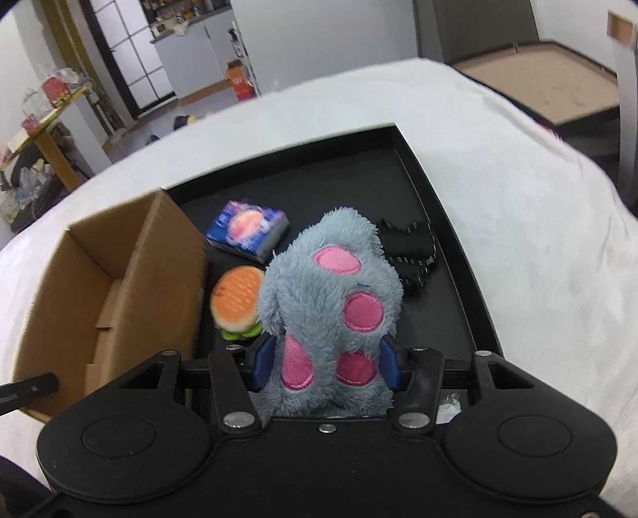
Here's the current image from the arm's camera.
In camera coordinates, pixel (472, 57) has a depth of five hundred twenty-eight millimetres.
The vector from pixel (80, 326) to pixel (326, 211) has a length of two hundred eighty millimetres.
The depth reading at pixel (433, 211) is two hundred fifty-four millimetres.
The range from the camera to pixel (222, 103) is one thousand nine hundred fifty-six millimetres.
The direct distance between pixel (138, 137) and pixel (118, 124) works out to seven hundred sixty-one millimetres.
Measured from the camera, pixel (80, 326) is two hundred thirteen millimetres away.
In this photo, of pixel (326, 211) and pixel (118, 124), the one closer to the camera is pixel (326, 211).
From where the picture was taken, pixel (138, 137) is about two thousand ninety millimetres away.
